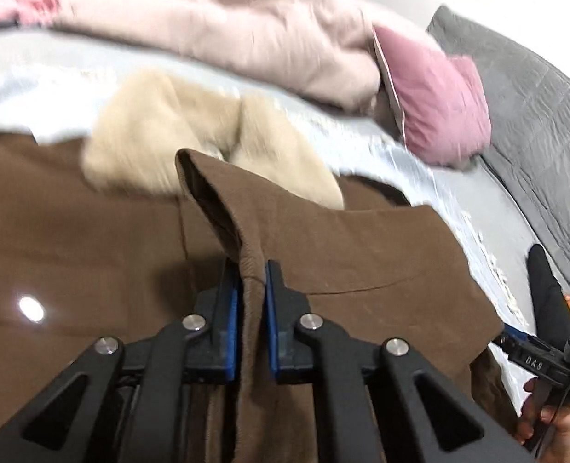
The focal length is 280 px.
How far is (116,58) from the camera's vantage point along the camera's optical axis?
362 millimetres

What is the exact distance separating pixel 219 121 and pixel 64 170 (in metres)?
0.17

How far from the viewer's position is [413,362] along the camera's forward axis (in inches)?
2.59

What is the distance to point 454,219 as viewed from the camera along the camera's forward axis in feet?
1.64

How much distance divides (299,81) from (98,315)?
53.5 cm

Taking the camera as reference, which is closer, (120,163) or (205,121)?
(120,163)

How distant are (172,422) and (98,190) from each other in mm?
183

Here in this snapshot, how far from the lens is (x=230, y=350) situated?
0.241 feet

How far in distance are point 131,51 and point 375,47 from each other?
564 mm

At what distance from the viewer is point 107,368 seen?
0.06 m

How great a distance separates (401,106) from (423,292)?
499mm

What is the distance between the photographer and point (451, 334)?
0.24 m

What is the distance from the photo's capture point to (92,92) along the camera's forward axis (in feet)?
0.89

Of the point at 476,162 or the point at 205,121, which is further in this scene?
the point at 476,162

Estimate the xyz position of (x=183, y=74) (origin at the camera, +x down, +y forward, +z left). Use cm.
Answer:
(-27.2, 41.3, 17.3)

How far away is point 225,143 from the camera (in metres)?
0.27

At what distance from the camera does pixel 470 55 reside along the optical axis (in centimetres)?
98.7

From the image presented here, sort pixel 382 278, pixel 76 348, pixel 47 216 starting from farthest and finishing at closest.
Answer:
pixel 382 278
pixel 47 216
pixel 76 348

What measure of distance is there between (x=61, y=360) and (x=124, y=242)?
3.55 inches

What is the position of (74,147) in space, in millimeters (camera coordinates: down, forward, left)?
(-67, 180, 176)

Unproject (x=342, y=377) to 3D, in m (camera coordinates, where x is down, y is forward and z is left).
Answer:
(0.036, 0.062, -0.015)

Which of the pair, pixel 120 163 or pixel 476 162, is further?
pixel 476 162

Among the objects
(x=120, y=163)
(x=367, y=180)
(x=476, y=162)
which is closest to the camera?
(x=120, y=163)
